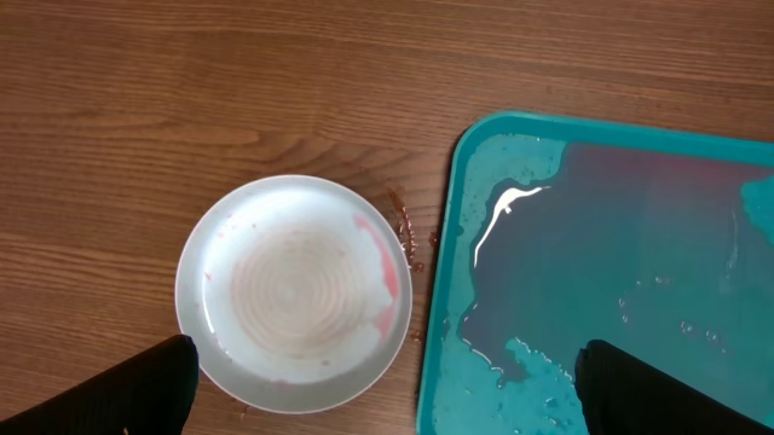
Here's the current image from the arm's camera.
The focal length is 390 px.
the turquoise tray seen at (619, 257) lateral displacement from the gripper axis:
19.1 cm right
forward gap from the gripper tips along the gripper's pointing direction to the turquoise tray seen at (619, 257):
20.6 cm
the white-bluish plate seen at (294, 282) lateral position vs fingertips:
7.8 cm left
